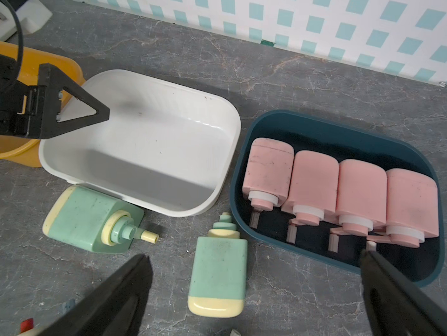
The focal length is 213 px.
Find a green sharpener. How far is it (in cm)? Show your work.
Position in the image: (217, 268)
Endpoints: (193, 261), (246, 268)
Apparent span = √((246 − 193)² + (268 − 261)²) = 53 px
Physical span ≈ 5.3 cm
Depth = focal length × physical span / apparent span = 213 × 5.3 / 53 = 21.3 cm
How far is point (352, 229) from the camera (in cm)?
23.7
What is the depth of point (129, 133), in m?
0.357
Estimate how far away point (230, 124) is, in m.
0.335
